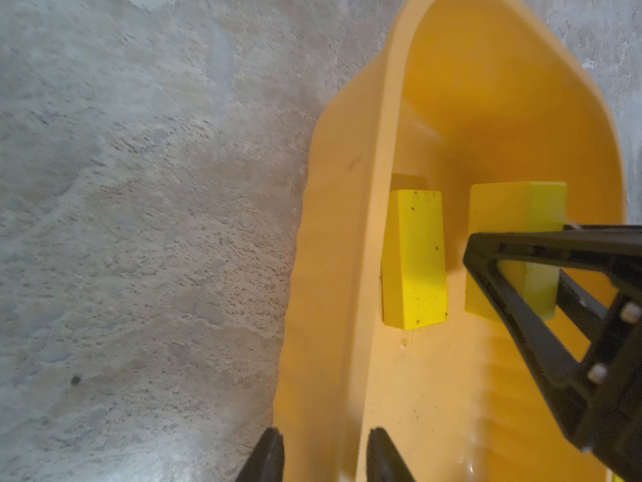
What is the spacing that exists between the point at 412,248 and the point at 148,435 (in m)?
0.121

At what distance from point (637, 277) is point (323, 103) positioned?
0.128m

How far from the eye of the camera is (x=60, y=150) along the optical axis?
0.333 ft

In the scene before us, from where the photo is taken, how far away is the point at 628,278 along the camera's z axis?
0.336ft

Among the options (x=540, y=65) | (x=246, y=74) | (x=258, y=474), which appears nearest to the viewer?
(x=258, y=474)

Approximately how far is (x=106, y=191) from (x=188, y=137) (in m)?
0.031

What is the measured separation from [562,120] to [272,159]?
0.158 meters

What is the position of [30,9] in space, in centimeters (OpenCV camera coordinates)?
(-8.3, -6.2, 9.9)

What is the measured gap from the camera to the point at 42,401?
97 millimetres

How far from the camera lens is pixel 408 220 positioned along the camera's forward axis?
15.0 centimetres

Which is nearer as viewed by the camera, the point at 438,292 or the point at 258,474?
the point at 258,474

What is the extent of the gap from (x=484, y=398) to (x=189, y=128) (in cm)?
20.7

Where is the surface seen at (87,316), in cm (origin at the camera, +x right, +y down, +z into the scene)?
(-7.2, 2.2, 10.4)

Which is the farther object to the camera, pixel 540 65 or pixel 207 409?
pixel 540 65

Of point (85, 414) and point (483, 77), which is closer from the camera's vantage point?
point (85, 414)

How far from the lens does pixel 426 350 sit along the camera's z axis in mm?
174

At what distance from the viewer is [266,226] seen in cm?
13.4

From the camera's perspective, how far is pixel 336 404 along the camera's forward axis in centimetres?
8.5

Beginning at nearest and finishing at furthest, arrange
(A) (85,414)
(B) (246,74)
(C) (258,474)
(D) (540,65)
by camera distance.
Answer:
(C) (258,474)
(A) (85,414)
(B) (246,74)
(D) (540,65)

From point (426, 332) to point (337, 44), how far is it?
13.9 cm

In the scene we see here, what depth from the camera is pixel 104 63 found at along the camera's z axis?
0.354 feet

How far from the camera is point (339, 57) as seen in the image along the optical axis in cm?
15.4

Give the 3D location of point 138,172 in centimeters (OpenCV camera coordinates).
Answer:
(-6.0, -2.1, 11.2)
